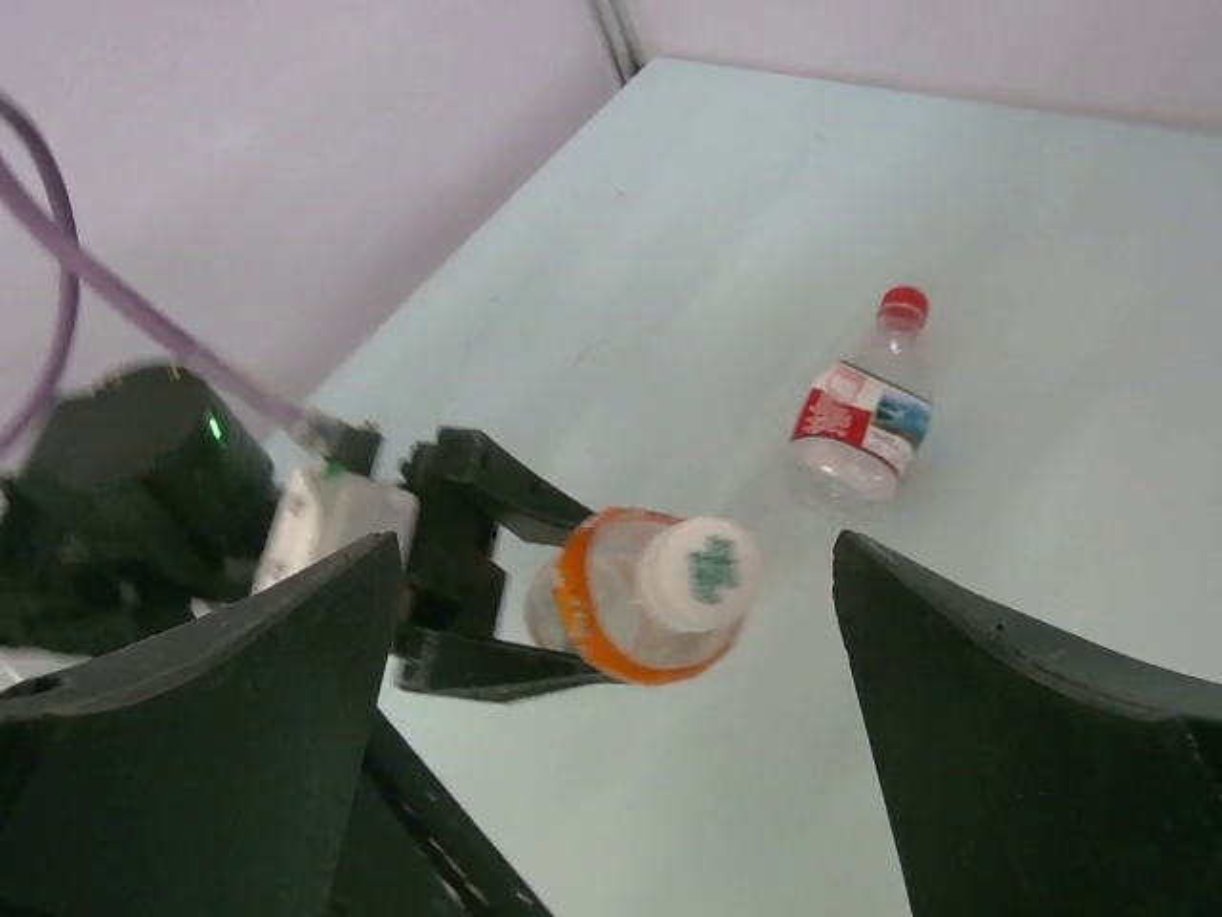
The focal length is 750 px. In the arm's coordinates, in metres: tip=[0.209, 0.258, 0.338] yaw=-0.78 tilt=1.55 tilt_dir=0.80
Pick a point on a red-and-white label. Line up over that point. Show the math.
Red-and-white label: at (854, 409)
Where the gripper would land: (827, 847)
Gap right in the picture ≈ 0.064 m
Gap up in the picture ≈ 0.238 m
Picture right, in the arm's axes = (cos(yaw), sin(yaw)) = (cos(-0.78), sin(-0.78)) = (0.711, -0.703)
Picture up, in the arm's axes = (-sin(yaw), cos(yaw)) = (0.703, 0.711)
Move = gap right * picture right + gap up * picture up = 0.064 * (0.711, -0.703) + 0.238 * (0.703, 0.711) = (0.213, 0.124) m
New position = tip + move = (0.209, 0.258) + (0.213, 0.124) = (0.422, 0.382) m
Distance to move = sqrt(0.213^2 + 0.124^2) = 0.246 m
Lined up already (within 0.02 m)? 0.246 >= 0.02, so no
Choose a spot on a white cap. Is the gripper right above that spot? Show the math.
White cap: at (701, 568)
Where the gripper would land: (827, 847)
Gap right in the picture ≈ 0.004 m
Gap up in the picture ≈ 0.026 m
Picture right, in the arm's axes = (cos(yaw), sin(yaw)) = (cos(-0.78), sin(-0.78)) = (0.711, -0.703)
Picture up, in the arm's axes = (-sin(yaw), cos(yaw)) = (0.703, 0.711)
Move = gap right * picture right + gap up * picture up = 0.004 * (0.711, -0.703) + 0.026 * (0.703, 0.711) = (0.021, 0.016) m
New position = tip + move = (0.209, 0.258) + (0.021, 0.016) = (0.230, 0.274) m
Distance to move = sqrt(0.021^2 + 0.016^2) = 0.026 m
Lined up (within 0.02 m)? 0.026 >= 0.02, so no
